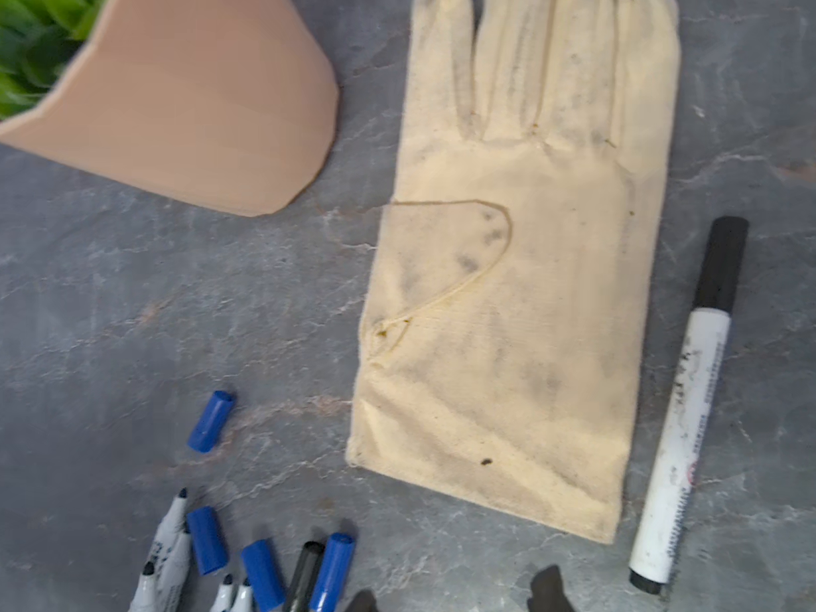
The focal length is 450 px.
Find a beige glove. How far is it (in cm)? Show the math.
Pixel: (501, 334)
Edges: (380, 227), (651, 262)
Apparent size = sqrt((651 - 380)^2 + (262 - 227)^2) = 273 px
Physical size: about 12.9 cm
Distance = focal length * physical size / apparent size = 450 * 12.9 / 273 = 21.3 cm
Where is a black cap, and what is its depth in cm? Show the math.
Pixel: (726, 240)
Edges: (712, 308), (731, 216)
Apparent size = sqrt((731 - 712)^2 + (308 - 216)^2) = 94 px
Physical size: about 3.4 cm
Distance = focal length * physical size / apparent size = 450 * 3.4 / 94 = 16.3 cm
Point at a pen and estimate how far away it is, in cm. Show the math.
Pixel: (651, 559)
Edges: (644, 590), (735, 217)
Apparent size = sqrt((735 - 644)^2 + (590 - 217)^2) = 384 px
Physical size: about 13.6 cm
Distance = focal length * physical size / apparent size = 450 * 13.6 / 384 = 15.9 cm
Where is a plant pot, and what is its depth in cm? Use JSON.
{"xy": [192, 99], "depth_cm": 17.8}
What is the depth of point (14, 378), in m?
0.368
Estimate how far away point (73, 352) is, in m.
0.339
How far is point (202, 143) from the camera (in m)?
0.195
